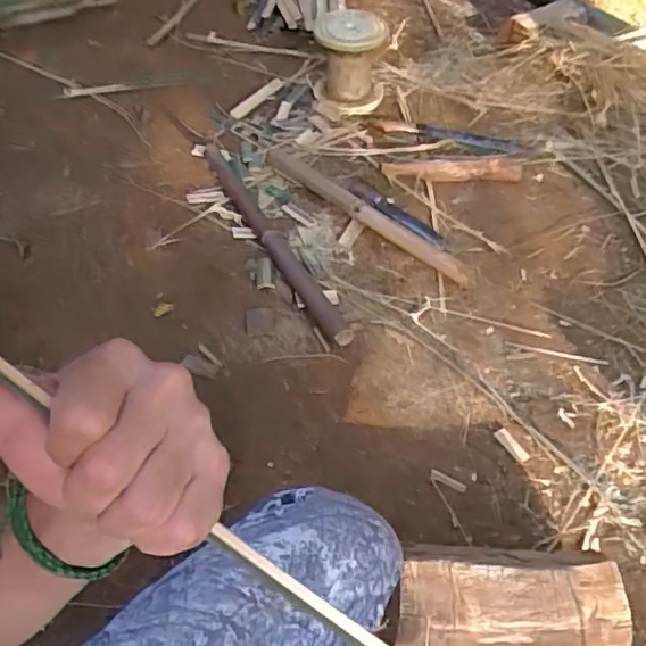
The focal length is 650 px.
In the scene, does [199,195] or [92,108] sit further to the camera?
[92,108]

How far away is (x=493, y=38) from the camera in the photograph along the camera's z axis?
6.717 feet

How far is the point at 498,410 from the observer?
112.1 centimetres

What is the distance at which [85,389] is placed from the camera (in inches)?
9.69

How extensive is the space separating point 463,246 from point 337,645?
3.230 ft

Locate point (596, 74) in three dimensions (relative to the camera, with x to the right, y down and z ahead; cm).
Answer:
(72.7, -66.0, 172.2)

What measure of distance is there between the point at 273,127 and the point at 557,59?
31.66 inches

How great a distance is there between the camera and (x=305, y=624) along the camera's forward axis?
1.862 ft

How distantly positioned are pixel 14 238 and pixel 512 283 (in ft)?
3.441

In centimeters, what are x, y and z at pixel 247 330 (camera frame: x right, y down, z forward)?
(-14.3, 1.4, 122.6)

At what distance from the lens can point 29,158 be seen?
1631 millimetres

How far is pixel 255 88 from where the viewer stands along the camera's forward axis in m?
1.926

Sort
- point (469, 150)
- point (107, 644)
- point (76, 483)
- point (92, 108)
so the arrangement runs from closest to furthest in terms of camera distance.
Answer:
point (76, 483), point (107, 644), point (469, 150), point (92, 108)

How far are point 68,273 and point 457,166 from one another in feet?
3.006

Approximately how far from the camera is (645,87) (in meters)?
1.736

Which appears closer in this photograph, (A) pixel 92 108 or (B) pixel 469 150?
(B) pixel 469 150

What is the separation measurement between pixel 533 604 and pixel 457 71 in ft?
5.346

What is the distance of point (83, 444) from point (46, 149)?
1617 mm

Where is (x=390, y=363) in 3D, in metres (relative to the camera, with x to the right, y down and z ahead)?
(0.122, 0.073, 1.167)

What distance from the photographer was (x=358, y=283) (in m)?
1.324

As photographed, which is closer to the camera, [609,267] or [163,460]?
[163,460]

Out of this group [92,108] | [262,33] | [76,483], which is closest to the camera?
[76,483]

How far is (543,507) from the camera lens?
1.003 meters
